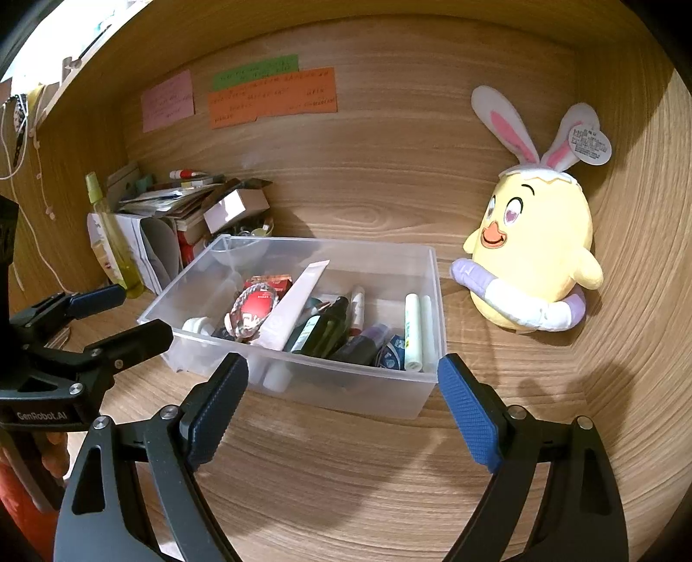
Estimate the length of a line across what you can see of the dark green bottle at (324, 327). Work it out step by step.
Physical size ≈ 3.3 cm
Endpoints: (309, 319), (341, 338)
Size in the image = √((341 - 309)² + (338 - 319)²) = 37 px
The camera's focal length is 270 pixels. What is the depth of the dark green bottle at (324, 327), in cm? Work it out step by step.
Distance = focal length × physical size / size in the image = 270 × 3.3 / 37 = 24.1 cm
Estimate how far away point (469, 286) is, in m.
0.23
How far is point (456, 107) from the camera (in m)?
0.25
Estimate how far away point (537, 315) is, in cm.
17.7
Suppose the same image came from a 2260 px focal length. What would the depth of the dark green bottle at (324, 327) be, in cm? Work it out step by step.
Distance = focal length × physical size / size in the image = 2260 × 3.3 / 37 = 201.6 cm
